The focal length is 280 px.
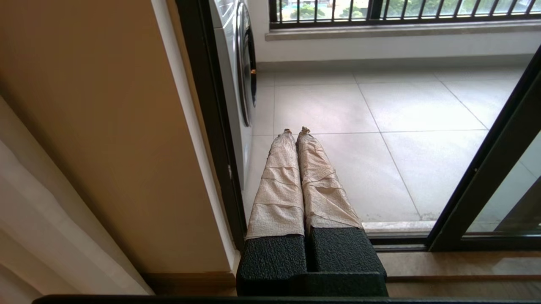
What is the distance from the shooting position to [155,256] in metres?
1.029

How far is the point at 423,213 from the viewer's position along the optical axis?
125.4 centimetres

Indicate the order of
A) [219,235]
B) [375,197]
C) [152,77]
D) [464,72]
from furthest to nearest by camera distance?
[464,72] → [375,197] → [219,235] → [152,77]

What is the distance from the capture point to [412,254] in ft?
3.377

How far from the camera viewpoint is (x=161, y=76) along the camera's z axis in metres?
0.516

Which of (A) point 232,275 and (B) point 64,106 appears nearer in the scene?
(B) point 64,106

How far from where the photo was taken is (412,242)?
1061 mm

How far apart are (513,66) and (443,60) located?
0.505m

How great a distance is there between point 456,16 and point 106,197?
2.807 metres

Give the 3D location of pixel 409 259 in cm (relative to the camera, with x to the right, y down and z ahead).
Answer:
(51.3, 38.4, 101.5)

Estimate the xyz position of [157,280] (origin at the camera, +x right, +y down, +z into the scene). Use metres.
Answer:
(-0.474, 0.513, 1.122)

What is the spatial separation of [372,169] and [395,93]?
2.832 feet

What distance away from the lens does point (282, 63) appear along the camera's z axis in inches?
99.69

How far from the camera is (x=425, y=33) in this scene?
87.31 inches

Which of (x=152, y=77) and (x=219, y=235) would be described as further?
(x=219, y=235)

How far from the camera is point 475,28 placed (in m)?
2.165

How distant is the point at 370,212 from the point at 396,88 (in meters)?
1.232

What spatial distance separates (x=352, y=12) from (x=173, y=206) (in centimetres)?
228.3

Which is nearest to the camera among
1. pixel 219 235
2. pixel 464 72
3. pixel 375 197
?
pixel 219 235

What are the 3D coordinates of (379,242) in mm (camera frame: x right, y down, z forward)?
(427, 343, 1086)

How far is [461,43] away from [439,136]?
1152mm

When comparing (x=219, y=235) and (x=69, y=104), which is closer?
(x=69, y=104)

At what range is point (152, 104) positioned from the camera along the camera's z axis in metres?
0.562
